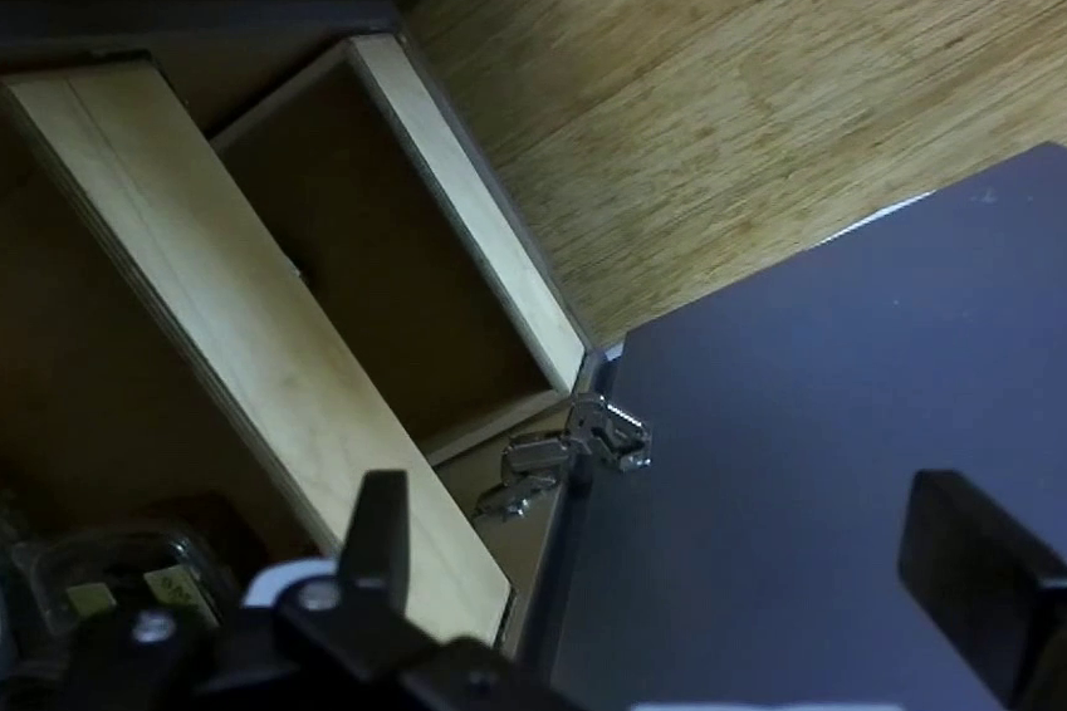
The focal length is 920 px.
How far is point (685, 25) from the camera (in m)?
0.860
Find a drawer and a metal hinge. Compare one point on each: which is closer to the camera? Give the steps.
Drawer: pixel (372, 192), depth ≈ 75.0 cm
Metal hinge: pixel (606, 434), depth ≈ 60.7 cm
Compare the depths: 60.7 < 75.0
Answer: metal hinge
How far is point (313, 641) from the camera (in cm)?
10.7
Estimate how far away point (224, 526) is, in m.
0.476
